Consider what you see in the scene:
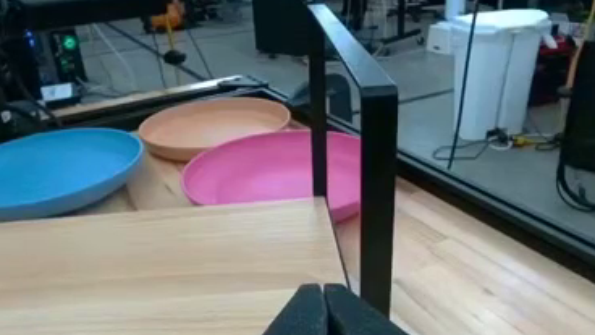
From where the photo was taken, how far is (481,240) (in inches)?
16.24

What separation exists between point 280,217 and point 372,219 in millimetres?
190

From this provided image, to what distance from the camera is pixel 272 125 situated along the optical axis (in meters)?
0.668

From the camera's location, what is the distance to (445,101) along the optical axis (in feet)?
11.494

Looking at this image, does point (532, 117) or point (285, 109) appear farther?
point (532, 117)

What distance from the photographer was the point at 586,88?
2.170 metres

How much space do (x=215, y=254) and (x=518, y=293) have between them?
20.3 centimetres

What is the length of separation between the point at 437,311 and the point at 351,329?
0.274 meters

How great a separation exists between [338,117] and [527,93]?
238.6 centimetres

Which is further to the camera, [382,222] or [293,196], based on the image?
[293,196]

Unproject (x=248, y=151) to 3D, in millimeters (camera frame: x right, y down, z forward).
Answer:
(-54, -16, 566)

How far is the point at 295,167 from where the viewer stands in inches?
21.70

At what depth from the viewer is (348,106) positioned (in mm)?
731

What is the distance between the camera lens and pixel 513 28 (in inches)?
101.29

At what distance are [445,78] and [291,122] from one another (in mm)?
3481

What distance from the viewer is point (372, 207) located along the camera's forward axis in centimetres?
17.4

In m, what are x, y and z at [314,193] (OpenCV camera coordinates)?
(0.013, 0.021, 0.411)

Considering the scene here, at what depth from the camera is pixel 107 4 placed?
111.6 centimetres

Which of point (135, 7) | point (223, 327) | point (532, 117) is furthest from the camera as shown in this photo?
point (532, 117)

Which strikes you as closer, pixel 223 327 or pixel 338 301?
pixel 338 301

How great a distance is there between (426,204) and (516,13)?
8.753 feet

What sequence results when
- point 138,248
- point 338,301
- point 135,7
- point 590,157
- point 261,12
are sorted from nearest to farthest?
point 338,301 < point 138,248 < point 135,7 < point 590,157 < point 261,12

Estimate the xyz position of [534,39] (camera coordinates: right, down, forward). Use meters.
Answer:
(1.161, -0.621, 2.658)
